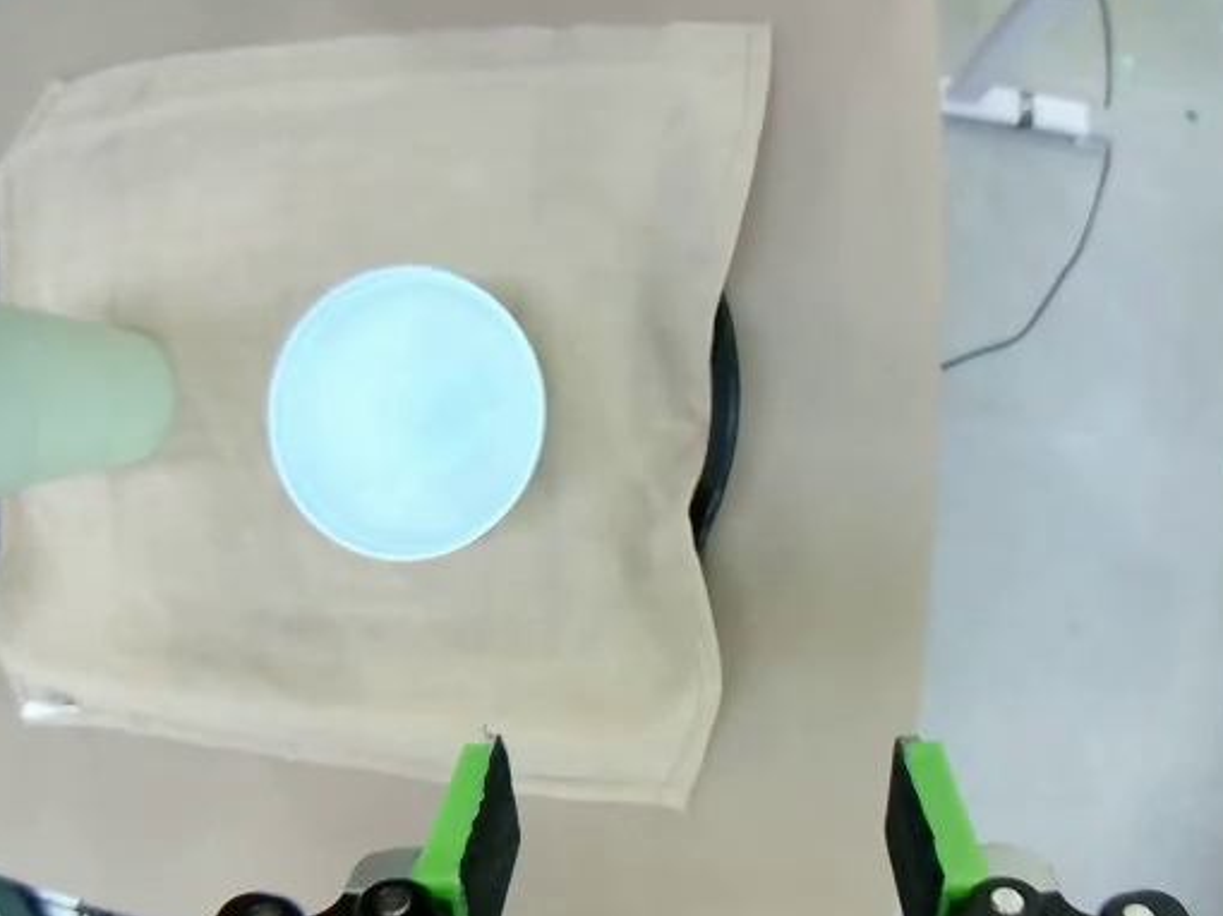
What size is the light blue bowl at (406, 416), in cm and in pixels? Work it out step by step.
Real size ≈ 11.3 cm
Opposite edges: (407, 267), (407, 559)
Size in the image = 559 − 267 = 292 px
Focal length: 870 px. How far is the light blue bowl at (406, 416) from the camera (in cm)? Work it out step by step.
Depth = focal length × real size / size in the image = 870 × 11.3 / 292 = 33.7 cm
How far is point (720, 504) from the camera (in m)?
0.355
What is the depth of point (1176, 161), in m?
1.185
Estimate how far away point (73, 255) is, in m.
0.365
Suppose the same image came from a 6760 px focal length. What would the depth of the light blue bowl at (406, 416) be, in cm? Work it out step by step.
Depth = focal length × real size / size in the image = 6760 × 11.3 / 292 = 261.6 cm
